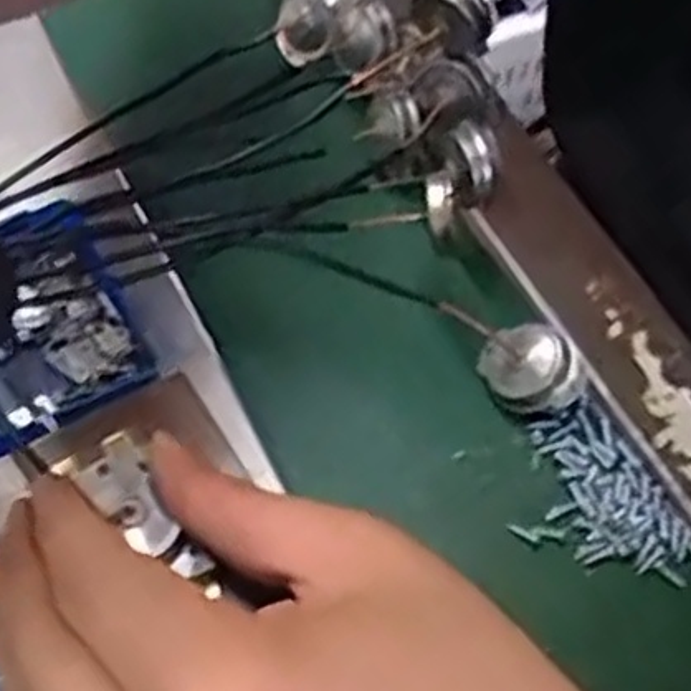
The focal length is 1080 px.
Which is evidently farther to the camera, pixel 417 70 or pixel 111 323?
pixel 417 70

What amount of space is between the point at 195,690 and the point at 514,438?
170mm

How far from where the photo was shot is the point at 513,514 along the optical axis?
1.045ft

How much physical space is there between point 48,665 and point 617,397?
20.3 cm

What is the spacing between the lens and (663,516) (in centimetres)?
31.7

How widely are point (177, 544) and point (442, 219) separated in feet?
0.42

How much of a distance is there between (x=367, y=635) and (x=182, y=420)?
0.10 metres

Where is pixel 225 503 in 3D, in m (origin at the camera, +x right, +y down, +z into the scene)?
(-0.027, 0.035, 0.240)

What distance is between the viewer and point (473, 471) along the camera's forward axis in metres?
0.33

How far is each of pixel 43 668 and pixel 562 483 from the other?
0.17m

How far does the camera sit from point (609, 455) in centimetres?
32.8

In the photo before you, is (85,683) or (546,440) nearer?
(85,683)

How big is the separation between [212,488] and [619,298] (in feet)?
0.56

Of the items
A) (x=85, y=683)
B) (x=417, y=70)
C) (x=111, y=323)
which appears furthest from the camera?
(x=417, y=70)

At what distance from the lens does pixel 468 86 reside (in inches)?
14.01

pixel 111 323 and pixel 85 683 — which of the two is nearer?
pixel 85 683

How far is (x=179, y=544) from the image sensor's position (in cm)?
24.2

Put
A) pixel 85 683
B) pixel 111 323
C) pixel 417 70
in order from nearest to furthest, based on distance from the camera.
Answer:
pixel 85 683 → pixel 111 323 → pixel 417 70

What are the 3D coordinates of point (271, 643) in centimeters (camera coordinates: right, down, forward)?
(-1.3, 5.4, 19.4)

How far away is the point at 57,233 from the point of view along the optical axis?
0.32 m

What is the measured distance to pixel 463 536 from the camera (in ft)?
1.05

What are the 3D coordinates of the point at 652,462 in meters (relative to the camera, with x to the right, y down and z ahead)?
(0.090, 0.035, 0.327)

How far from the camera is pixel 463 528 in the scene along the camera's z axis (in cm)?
31.9
